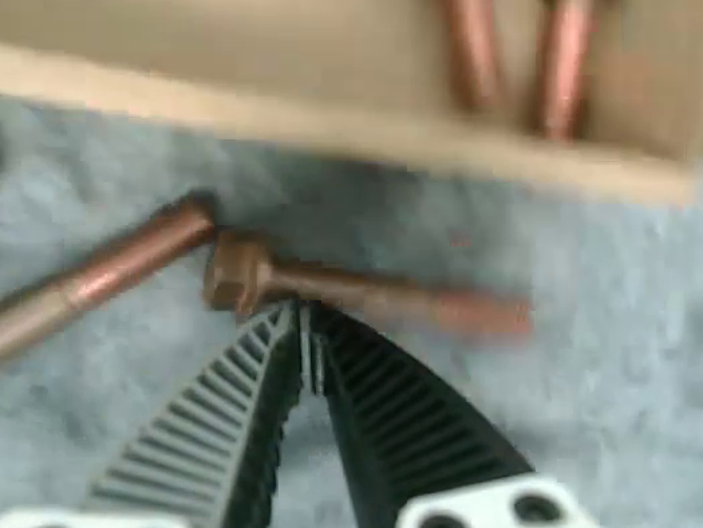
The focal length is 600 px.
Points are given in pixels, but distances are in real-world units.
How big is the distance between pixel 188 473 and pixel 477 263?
3.03 inches

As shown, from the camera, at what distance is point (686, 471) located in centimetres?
15.2

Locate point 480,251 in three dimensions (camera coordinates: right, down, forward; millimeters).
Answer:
(29, -3, 134)

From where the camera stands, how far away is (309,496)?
13.2 cm

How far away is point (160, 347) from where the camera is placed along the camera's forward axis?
0.417 ft

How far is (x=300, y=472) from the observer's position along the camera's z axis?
131mm

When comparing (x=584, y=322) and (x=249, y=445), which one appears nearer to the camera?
(x=249, y=445)

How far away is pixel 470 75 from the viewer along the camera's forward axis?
0.418ft

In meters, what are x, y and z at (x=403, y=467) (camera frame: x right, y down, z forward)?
(0.008, 0.029, 0.088)

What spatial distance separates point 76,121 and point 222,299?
0.04 metres

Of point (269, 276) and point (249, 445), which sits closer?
point (249, 445)

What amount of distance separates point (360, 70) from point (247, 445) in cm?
8.0

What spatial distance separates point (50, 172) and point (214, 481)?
0.231 feet

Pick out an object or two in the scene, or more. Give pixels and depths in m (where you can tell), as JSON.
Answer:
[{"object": "cardboard box", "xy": [338, 127]}, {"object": "copper bolt", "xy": [364, 296], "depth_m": 0.128}]

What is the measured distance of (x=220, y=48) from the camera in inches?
4.87

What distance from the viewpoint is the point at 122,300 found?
0.408 feet

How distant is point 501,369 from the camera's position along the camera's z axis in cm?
14.0
